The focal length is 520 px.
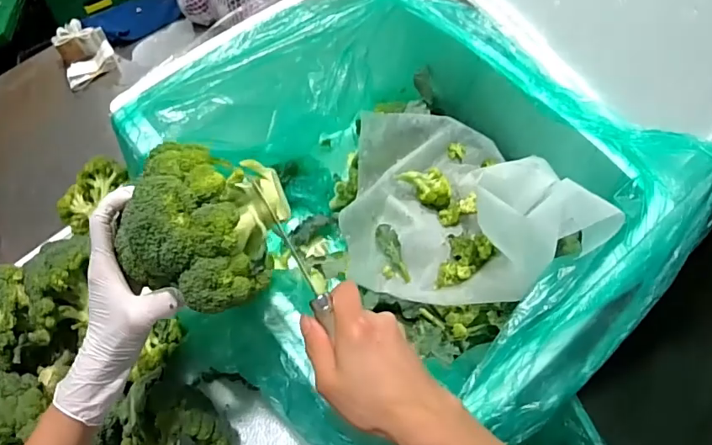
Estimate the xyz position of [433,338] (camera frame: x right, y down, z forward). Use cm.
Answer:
(8.1, 11.6, 51.5)

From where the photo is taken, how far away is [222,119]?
598mm

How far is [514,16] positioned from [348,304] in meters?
0.457

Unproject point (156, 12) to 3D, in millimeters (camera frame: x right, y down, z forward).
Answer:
(-419, -471, 1013)

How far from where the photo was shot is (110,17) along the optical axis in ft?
3.304

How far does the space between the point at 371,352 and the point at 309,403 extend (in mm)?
112

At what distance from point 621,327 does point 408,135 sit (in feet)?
1.129

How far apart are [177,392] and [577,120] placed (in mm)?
531

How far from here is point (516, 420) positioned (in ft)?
1.293

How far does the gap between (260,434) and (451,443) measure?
0.346m

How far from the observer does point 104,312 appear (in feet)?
1.160

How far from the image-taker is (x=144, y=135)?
0.552 meters

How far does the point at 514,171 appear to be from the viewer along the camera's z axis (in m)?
0.496

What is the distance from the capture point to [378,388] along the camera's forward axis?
322 millimetres

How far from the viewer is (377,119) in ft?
2.090

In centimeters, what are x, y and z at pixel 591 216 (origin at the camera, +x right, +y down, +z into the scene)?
(20.8, -0.7, 42.0)

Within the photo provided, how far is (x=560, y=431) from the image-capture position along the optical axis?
114.9 centimetres
